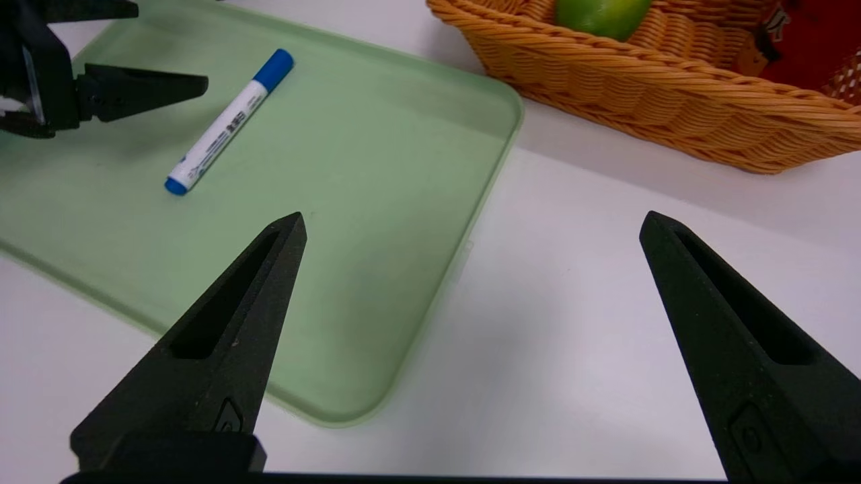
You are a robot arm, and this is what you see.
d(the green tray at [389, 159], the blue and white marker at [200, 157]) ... 0.137 m
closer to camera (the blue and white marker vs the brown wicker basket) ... The brown wicker basket
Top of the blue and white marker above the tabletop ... 0.018 m
